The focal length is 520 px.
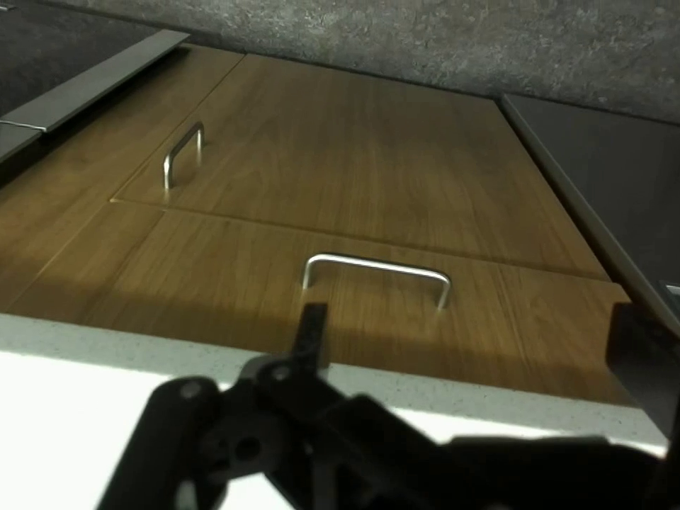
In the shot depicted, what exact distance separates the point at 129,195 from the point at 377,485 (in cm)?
43.6

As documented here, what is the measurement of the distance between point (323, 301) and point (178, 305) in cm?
10.0

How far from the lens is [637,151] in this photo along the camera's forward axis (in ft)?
2.482

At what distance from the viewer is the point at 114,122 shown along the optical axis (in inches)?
23.35

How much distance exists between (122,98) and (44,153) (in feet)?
0.596

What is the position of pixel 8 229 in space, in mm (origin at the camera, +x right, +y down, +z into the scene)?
(-248, -19, 401)

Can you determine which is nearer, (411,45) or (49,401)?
(49,401)

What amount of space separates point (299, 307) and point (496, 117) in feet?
2.050

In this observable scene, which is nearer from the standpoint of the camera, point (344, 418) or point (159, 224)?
point (344, 418)

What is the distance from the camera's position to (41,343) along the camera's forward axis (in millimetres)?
285

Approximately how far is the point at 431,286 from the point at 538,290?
3.81 inches

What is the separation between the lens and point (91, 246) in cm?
39.4

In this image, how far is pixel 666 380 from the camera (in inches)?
4.92

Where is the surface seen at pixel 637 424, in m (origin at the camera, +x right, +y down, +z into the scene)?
(0.180, 0.103, 0.307)

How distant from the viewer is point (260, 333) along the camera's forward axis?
0.341 meters

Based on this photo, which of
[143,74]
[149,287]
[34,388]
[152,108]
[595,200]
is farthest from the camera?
[143,74]

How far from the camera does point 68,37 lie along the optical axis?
0.766m

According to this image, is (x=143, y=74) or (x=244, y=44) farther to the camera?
(x=244, y=44)

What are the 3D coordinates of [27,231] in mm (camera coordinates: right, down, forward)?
(-234, -17, 402)

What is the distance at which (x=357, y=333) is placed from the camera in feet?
1.175

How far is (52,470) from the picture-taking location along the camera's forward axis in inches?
13.21

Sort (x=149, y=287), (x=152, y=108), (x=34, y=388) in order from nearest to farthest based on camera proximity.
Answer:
(x=34, y=388)
(x=149, y=287)
(x=152, y=108)

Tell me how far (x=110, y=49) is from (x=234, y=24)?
28.6cm
